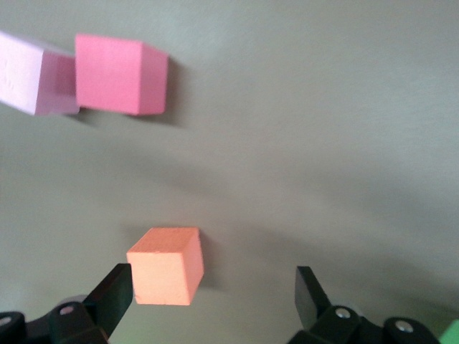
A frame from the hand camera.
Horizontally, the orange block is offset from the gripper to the left.
